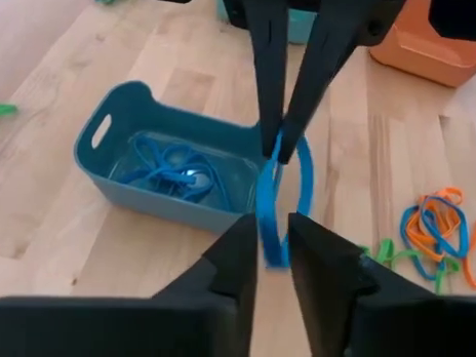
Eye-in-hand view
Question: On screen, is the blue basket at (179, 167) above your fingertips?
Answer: Yes.

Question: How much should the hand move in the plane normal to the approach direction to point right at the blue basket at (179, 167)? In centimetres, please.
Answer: The alignment correction needed for the blue basket at (179, 167) in gripper coordinates is 6.9 centimetres left and 4.3 centimetres down.

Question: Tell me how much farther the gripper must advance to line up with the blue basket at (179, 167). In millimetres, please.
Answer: That'd be 194 millimetres.

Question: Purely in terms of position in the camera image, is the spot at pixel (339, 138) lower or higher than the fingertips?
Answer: In the camera image, the spot at pixel (339, 138) appears higher than the fingertips.

